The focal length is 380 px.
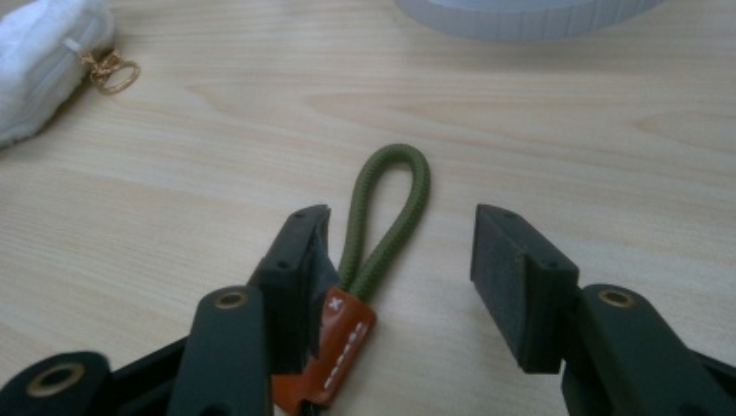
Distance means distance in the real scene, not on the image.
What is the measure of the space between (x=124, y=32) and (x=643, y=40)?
0.33 meters

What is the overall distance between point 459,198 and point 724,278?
0.275 ft

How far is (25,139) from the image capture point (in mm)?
239

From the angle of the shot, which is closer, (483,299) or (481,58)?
(483,299)

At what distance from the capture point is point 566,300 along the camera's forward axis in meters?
0.07

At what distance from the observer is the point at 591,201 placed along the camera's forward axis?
13.5cm

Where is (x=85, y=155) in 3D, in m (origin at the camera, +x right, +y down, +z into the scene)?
(-0.163, -0.031, 0.217)

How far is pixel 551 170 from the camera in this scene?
14.5cm

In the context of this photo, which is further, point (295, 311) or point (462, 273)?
point (462, 273)

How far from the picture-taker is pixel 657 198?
130mm

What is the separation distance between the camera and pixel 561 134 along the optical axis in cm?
15.2

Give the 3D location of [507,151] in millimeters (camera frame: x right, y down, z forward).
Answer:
(57, -23, 154)

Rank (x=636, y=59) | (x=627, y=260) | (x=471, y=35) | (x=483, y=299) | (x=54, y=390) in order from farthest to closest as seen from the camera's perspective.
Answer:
(x=471, y=35), (x=636, y=59), (x=627, y=260), (x=483, y=299), (x=54, y=390)

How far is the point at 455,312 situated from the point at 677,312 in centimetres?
6.5

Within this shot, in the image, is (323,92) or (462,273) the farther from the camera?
(323,92)

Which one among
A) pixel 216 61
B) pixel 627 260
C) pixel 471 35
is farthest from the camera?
pixel 216 61

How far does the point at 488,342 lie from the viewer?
0.12 m

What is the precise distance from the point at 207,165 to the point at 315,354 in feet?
0.45

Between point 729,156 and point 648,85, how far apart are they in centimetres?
4.1

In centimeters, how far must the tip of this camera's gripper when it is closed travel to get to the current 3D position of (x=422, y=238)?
3.3

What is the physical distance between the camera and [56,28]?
0.741 feet

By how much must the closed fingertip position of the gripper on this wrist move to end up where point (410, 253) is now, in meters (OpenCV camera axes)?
(0.007, 0.011, 0.029)

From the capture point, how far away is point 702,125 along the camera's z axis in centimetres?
14.0

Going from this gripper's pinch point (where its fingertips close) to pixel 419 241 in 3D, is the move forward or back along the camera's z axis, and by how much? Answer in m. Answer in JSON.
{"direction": "forward", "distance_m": 0.030}

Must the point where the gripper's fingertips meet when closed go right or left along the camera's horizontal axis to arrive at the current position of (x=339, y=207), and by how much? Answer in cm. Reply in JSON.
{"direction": "left", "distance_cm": 2.1}

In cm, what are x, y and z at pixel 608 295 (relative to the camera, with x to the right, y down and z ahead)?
(4.4, 1.6, 6.8)

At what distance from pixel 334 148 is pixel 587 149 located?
10.6cm
